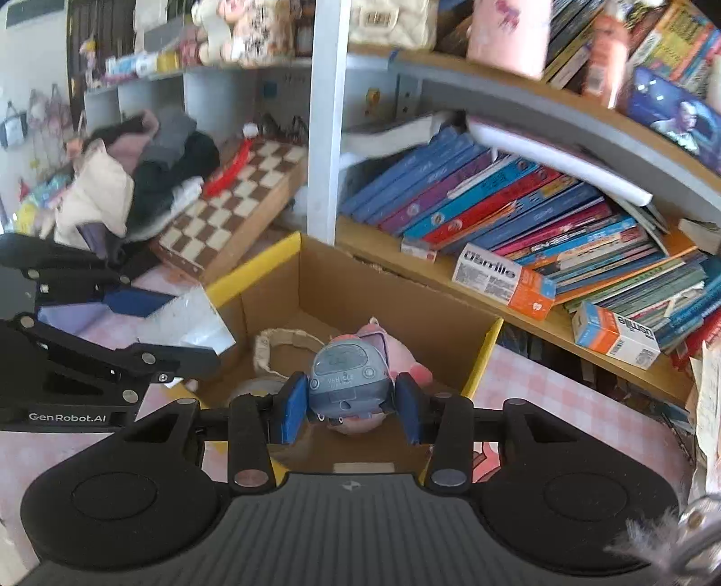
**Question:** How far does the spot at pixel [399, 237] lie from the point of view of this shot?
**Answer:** 0.521 meters

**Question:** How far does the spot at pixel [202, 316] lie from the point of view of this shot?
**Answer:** 0.171 meters

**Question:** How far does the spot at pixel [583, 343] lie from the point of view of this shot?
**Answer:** 0.369 meters

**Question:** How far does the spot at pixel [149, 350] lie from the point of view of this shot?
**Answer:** 0.138 meters

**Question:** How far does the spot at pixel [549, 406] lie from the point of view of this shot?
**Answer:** 0.347 meters

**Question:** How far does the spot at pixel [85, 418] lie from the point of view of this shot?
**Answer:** 0.089 meters

